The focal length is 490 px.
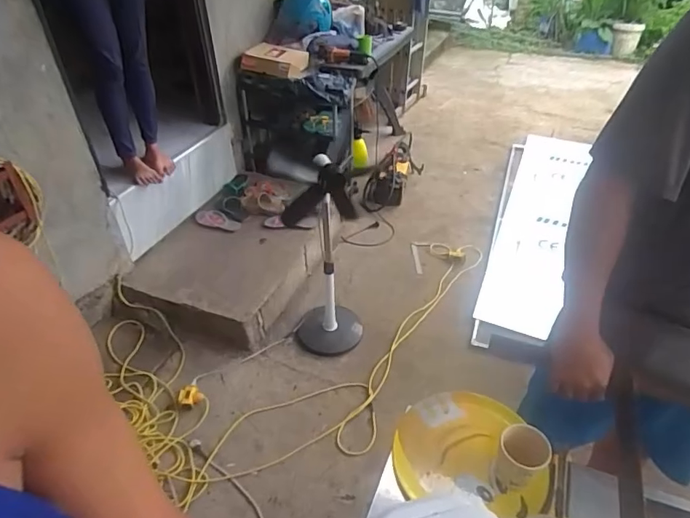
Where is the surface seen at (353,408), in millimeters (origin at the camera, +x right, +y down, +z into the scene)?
(30, 544, 1773)

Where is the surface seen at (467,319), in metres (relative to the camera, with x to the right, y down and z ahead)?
(0.532, 0.261, 2.113)

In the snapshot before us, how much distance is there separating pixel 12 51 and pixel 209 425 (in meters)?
1.399

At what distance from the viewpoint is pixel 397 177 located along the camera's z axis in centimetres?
282.2

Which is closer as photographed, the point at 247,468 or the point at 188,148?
the point at 247,468

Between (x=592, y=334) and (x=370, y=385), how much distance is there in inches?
44.65

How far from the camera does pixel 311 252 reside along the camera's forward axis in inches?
91.04

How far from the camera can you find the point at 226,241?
2.421 meters

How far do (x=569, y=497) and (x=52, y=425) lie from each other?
761mm

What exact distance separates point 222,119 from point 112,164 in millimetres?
664

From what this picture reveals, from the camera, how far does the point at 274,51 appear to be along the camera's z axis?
2.735 metres

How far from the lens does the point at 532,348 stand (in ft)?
2.997

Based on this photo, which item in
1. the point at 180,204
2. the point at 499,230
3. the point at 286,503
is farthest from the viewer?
the point at 499,230

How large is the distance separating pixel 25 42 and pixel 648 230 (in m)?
1.873

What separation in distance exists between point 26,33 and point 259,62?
116.6cm

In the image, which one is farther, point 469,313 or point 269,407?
point 469,313

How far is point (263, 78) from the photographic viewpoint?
256.4 cm

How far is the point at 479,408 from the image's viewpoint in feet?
2.860

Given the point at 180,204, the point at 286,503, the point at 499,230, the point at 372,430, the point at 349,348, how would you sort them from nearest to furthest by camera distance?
the point at 286,503 → the point at 372,430 → the point at 349,348 → the point at 180,204 → the point at 499,230

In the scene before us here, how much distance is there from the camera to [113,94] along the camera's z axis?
2.050 metres

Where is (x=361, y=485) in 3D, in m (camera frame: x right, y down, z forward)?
(0.052, 0.716, 1.539)

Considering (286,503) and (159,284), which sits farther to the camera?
(159,284)

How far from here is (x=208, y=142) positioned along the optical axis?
252.8 centimetres
